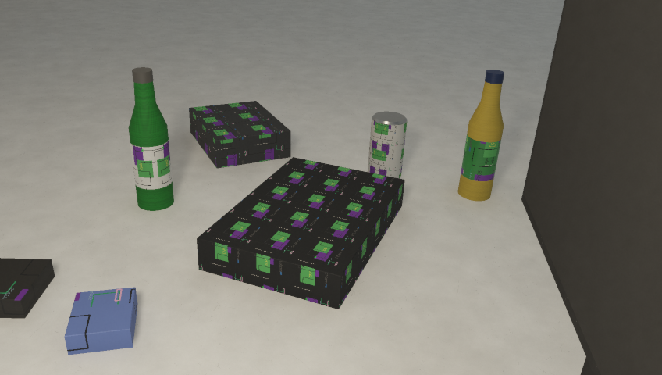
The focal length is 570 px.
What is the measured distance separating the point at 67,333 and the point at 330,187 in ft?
1.481

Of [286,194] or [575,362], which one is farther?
[286,194]

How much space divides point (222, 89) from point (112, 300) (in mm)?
972

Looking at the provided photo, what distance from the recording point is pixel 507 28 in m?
2.594

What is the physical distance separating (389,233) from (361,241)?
0.449 feet

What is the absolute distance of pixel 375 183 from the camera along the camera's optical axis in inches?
37.91

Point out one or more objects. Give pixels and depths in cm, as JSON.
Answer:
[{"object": "bottle", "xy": [483, 141], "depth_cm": 98.6}, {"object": "box", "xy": [101, 321], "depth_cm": 65.9}, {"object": "can", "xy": [387, 144], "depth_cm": 105.2}]

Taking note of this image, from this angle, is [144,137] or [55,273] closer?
[55,273]

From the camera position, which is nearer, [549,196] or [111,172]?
[549,196]

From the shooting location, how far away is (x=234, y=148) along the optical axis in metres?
1.111

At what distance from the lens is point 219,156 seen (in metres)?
1.104

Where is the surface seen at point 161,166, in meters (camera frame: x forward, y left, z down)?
(0.926, 0.276, -0.035)

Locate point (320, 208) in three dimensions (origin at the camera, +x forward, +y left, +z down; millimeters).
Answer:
(875, 16, 32)

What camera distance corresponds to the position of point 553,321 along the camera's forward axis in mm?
740

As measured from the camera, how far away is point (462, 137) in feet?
4.352

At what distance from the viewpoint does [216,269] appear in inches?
31.23

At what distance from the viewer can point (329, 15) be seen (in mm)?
2700

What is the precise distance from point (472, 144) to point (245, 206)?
0.414 m
